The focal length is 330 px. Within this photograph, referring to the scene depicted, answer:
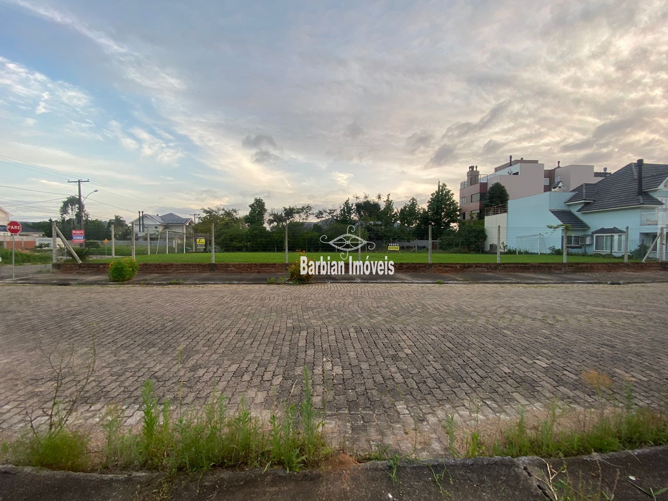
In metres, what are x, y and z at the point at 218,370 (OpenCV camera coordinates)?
(-1.28, 1.33, 3.67)

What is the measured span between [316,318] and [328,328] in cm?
70

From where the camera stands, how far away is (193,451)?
202 cm

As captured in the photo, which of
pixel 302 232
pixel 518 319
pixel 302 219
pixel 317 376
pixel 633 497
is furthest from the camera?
pixel 302 219

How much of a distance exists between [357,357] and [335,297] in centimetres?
422

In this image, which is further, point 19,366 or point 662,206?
point 662,206

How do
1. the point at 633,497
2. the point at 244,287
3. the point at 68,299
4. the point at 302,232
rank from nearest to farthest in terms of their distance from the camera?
the point at 633,497 → the point at 68,299 → the point at 244,287 → the point at 302,232

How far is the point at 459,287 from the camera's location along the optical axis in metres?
10.3

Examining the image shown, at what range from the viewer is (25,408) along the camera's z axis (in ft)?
9.29

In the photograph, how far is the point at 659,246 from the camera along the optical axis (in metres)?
16.3

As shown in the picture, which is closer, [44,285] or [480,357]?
[480,357]

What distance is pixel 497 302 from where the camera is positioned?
7.68 meters

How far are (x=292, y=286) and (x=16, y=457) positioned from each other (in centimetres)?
856

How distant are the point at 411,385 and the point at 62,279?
12962 mm

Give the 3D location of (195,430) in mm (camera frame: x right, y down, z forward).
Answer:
(-905, 1171, 2152)

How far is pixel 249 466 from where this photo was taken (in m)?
2.01

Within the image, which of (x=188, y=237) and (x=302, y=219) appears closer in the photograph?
(x=188, y=237)

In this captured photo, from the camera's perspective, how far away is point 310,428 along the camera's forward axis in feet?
7.20

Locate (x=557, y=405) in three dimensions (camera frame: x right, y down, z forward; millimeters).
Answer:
(1952, 1354, 2883)

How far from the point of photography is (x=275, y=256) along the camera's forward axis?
13453 mm

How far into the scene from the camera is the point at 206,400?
2.98 metres

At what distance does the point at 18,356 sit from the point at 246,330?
2.73 metres

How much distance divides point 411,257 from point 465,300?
20.9 ft
